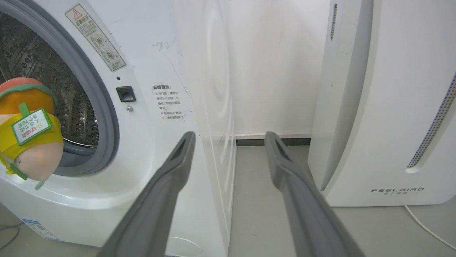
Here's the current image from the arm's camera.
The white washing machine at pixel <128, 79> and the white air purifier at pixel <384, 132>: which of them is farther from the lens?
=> white air purifier
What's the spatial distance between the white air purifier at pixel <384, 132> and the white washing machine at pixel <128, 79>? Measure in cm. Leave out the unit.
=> 51.3
